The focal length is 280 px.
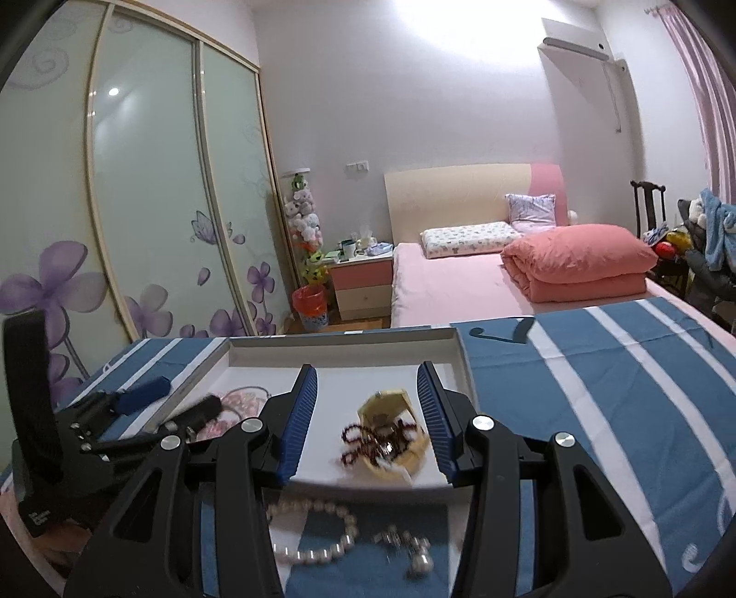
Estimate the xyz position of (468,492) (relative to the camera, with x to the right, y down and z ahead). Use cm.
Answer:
(6.6, 12.8, 14.7)

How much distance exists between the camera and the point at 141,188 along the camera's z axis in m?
0.860

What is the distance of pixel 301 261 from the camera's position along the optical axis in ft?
7.406

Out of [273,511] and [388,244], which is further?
[388,244]

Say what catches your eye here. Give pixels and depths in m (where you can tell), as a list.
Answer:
- blue striped cloth (598, 391): 0.209 m
- pearl bracelet (318, 534)
- dark red bead string (368, 442)
- white tray (453, 352): 0.319 m
- small yellow box (384, 405): 0.232 m

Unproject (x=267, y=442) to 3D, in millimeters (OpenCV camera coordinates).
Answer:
(-29, 42, 71)

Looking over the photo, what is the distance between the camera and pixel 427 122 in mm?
1832

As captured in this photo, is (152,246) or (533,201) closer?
(152,246)

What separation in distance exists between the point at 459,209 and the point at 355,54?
1.548m

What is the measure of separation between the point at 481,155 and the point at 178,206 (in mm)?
2065

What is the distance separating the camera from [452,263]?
1.595m

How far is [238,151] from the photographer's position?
159.8cm

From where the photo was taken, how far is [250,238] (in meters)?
1.760

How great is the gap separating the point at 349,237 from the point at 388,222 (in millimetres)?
334

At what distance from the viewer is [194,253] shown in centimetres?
124.0

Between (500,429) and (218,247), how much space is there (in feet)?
5.486

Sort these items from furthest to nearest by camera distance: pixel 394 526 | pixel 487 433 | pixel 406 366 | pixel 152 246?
1. pixel 152 246
2. pixel 406 366
3. pixel 394 526
4. pixel 487 433

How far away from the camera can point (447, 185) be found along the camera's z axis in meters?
1.944
